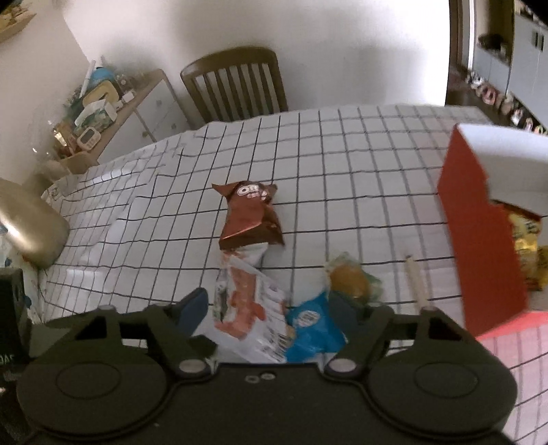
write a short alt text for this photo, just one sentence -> a black gripper reaches over a striped tablecloth with several small packets on it and a red box to the right.
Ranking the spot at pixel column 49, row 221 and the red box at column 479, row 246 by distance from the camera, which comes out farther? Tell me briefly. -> the spot at pixel column 49, row 221
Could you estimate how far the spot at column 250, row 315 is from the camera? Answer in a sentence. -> It's 19 centimetres away.
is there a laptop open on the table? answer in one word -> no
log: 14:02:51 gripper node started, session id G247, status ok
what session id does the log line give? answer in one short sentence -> the session id is G247.
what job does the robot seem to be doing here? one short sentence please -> it seems to be picking up packets from a table, maybe to sort them or put them in a box.
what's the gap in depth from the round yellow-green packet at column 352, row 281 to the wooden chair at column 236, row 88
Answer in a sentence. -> It's 74 centimetres farther away.
